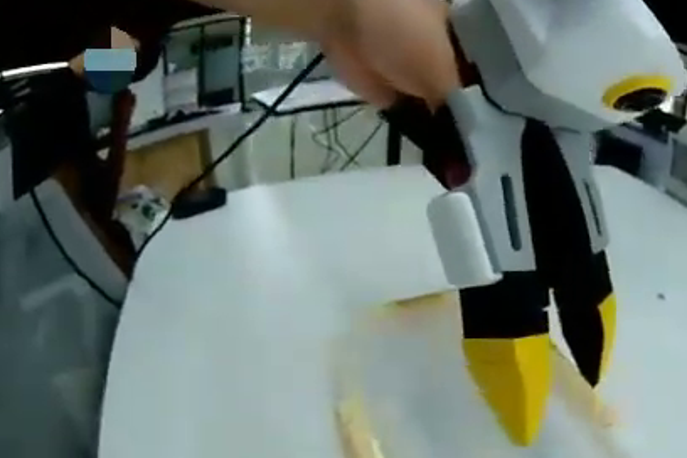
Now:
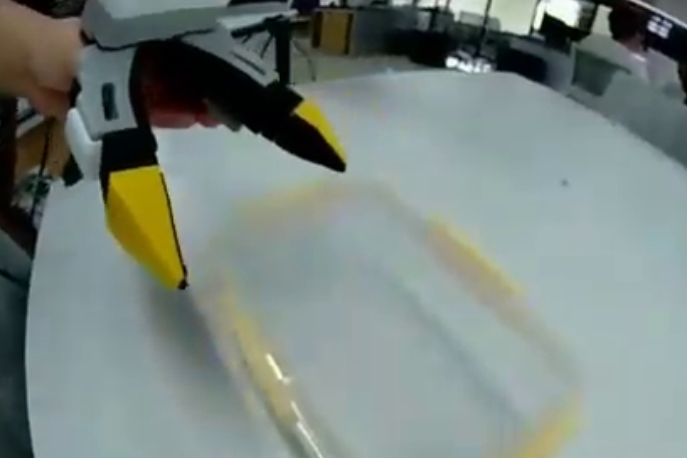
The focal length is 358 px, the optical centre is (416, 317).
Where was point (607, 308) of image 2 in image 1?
out of view
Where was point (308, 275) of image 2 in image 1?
[417, 371]
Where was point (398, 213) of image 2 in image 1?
hidden
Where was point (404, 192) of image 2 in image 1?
hidden
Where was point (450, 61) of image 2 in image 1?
hidden
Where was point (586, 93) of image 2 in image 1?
[684, 188]
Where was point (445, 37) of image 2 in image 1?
hidden
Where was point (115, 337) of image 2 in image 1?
[211, 388]
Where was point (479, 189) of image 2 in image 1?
hidden
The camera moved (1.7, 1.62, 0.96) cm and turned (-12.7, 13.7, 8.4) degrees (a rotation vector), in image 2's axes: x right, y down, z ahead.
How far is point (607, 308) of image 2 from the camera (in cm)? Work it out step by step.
Same point in image 1: out of view, so can't triangulate
Depth: about 26.5 cm
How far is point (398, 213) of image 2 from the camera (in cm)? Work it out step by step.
Same point in image 1: hidden, so can't triangulate
Depth: about 30.2 cm
